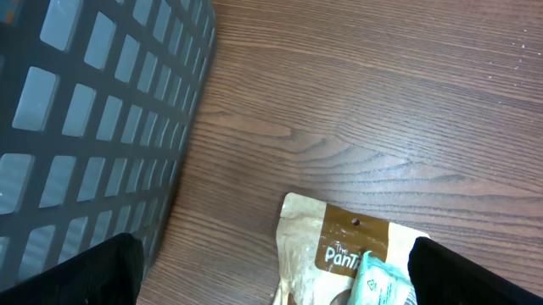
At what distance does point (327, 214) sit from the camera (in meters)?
0.281

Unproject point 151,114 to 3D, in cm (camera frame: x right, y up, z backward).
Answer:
(-8.9, 2.8, -20.2)

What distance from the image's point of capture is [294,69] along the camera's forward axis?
31.3 centimetres

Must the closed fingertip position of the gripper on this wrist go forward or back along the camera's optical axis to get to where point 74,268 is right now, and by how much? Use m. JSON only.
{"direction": "back", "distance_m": 0.027}

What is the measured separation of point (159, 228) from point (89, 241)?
0.125 metres

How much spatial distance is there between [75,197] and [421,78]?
321 mm

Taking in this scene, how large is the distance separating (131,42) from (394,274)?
0.283 m

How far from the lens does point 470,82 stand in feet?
0.943

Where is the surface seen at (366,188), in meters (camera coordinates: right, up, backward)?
(0.101, -0.038, -0.294)

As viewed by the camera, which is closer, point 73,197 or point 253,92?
point 73,197

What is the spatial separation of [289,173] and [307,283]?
112mm

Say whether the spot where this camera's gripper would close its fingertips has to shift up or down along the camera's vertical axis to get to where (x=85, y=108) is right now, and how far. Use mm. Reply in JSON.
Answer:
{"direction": "up", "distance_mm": 56}

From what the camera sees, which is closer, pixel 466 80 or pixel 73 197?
pixel 73 197

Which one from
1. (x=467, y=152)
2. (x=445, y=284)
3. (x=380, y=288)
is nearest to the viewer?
(x=445, y=284)

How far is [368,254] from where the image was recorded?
10.31 inches

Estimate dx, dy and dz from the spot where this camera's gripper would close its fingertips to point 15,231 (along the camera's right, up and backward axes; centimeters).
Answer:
(-10.8, 0.0, -2.1)

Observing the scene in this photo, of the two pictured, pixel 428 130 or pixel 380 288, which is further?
pixel 428 130

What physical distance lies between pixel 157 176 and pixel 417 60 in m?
0.290

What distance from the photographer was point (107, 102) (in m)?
0.150

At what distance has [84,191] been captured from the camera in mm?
152

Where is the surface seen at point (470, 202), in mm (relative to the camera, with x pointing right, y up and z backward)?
(203, -51, -280)

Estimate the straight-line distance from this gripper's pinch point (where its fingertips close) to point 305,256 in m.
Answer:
0.185

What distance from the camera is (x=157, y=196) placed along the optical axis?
254 mm

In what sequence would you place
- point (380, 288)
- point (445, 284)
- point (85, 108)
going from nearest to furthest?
point (445, 284), point (85, 108), point (380, 288)

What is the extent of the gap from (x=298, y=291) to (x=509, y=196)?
0.764 feet

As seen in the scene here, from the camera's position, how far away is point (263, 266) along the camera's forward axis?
304 millimetres

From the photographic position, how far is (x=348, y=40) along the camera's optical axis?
0.307 meters
